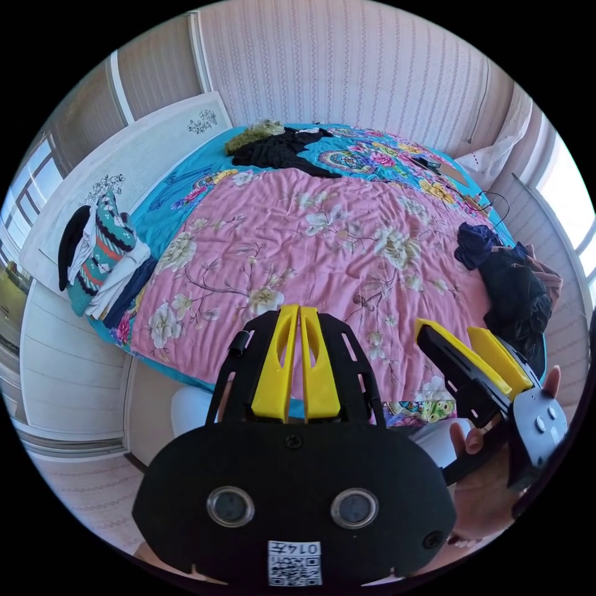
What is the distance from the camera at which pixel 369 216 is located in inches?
21.57

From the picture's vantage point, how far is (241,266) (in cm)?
47.2

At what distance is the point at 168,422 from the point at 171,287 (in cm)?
41.5

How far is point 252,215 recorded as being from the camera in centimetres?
55.2

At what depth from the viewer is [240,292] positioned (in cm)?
44.3

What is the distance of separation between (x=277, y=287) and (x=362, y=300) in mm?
220

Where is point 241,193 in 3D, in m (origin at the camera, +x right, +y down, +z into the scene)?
(-0.241, -0.457, 0.618)

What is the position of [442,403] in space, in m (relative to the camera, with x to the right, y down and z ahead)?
(0.382, 0.267, 0.324)

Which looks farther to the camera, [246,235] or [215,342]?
[246,235]

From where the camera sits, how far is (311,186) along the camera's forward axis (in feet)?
2.042

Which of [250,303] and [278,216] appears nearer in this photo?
[250,303]

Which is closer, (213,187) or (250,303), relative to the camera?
(250,303)

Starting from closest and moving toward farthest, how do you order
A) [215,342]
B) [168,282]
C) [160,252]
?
[215,342] → [168,282] → [160,252]

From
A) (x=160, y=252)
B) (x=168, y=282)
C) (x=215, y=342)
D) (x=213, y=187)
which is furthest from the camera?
(x=213, y=187)

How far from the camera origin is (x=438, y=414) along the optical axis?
0.321 metres

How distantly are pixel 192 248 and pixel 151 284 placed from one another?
0.629 ft

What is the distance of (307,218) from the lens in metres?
0.535

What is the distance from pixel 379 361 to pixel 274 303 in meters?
0.284

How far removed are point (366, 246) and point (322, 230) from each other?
0.148 meters

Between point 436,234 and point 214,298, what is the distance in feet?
2.587

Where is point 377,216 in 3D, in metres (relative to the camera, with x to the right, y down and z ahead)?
(0.280, -0.311, 0.548)

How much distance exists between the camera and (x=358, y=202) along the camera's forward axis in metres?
0.570

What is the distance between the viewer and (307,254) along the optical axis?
0.485 meters
